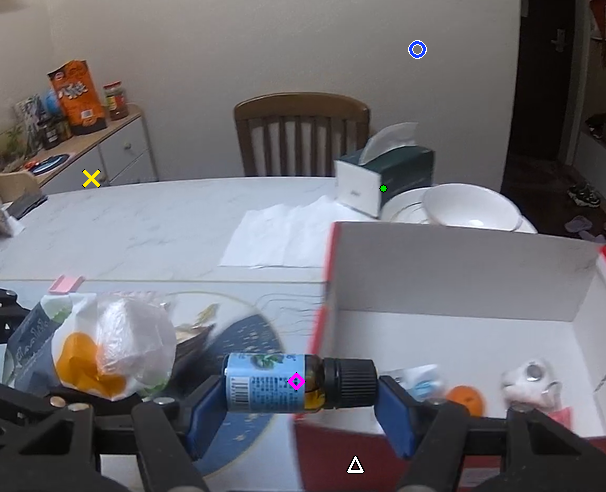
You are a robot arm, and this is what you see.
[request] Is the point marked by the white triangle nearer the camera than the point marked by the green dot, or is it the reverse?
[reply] The point marked by the white triangle
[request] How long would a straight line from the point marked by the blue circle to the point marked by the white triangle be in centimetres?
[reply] 120.7 centimeters
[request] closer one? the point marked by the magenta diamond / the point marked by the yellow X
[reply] The point marked by the magenta diamond
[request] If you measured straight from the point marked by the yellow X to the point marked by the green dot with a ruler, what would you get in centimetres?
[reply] 87.4 centimeters
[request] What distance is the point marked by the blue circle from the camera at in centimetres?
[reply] 108.8 centimeters
